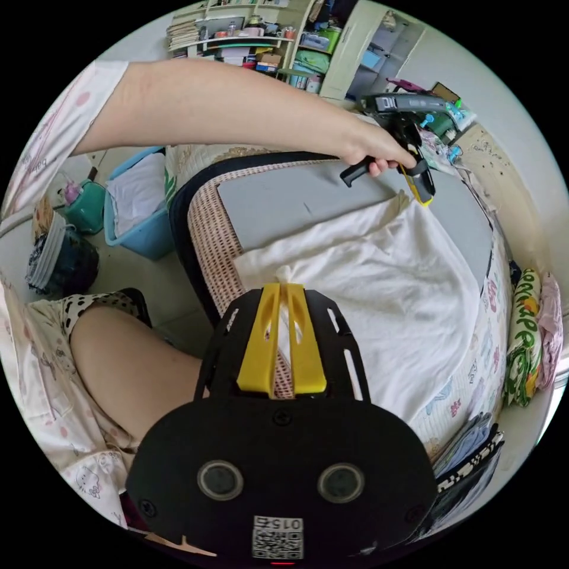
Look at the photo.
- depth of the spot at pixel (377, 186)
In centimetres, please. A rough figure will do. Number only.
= 53
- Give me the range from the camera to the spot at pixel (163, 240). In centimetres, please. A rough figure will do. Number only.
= 124
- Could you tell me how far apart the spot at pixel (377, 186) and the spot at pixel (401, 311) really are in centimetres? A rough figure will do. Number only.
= 49
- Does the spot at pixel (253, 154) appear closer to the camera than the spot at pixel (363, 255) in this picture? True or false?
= False.
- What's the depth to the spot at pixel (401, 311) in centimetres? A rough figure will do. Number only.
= 43
